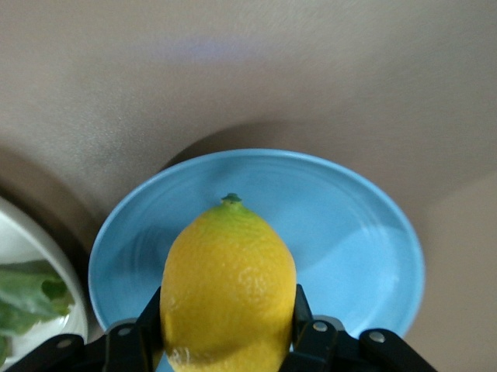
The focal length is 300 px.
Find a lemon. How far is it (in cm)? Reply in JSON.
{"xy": [230, 280], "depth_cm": 12.3}
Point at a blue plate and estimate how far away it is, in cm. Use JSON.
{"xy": [352, 243], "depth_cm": 18.7}
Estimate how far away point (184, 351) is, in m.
0.12
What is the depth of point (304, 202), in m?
0.18
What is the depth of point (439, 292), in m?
0.22
